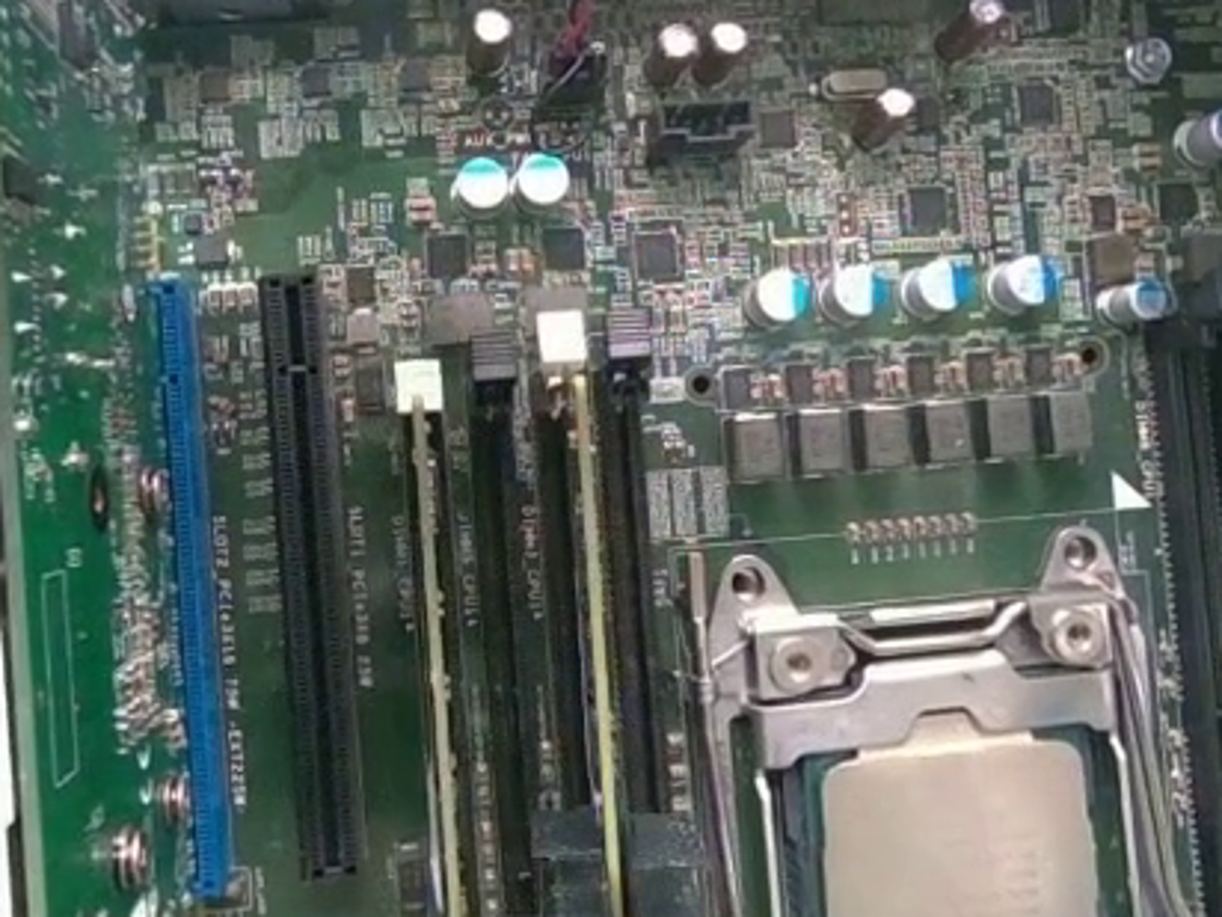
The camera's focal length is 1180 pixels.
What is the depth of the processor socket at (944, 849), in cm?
19.0
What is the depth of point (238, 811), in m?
0.180
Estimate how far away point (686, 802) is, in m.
0.185
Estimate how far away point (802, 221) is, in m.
0.192
